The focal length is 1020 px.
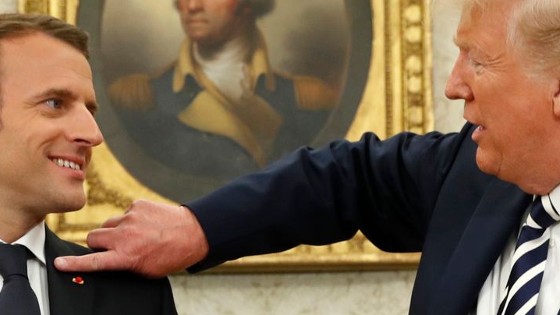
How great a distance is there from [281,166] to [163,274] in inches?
17.0

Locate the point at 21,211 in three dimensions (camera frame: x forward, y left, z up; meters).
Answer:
(2.22, 0.56, -0.12)

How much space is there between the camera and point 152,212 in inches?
95.3

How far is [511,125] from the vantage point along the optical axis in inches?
82.2

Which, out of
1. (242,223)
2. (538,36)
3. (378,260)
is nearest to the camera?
(538,36)

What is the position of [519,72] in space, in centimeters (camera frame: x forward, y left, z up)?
(207, -49, 17)

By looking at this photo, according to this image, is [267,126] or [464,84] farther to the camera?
[267,126]

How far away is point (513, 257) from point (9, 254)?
1051mm

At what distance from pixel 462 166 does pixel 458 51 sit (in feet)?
5.36

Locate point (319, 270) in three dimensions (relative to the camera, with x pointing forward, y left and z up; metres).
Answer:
(3.90, -0.15, -0.43)

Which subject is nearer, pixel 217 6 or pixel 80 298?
pixel 80 298

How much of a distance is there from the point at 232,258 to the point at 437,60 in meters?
1.74

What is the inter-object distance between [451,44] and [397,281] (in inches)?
37.8

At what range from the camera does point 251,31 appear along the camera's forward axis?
3.91 meters

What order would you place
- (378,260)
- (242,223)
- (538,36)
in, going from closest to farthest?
(538,36) < (242,223) < (378,260)

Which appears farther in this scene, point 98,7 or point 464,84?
point 98,7

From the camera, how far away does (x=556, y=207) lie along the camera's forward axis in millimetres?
2037

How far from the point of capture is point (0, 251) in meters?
2.14

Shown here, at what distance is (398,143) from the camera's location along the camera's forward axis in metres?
2.59

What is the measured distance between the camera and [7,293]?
2084 mm

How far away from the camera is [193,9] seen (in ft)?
12.8

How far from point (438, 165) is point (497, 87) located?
0.42 m

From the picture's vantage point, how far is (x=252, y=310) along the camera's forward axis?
393cm
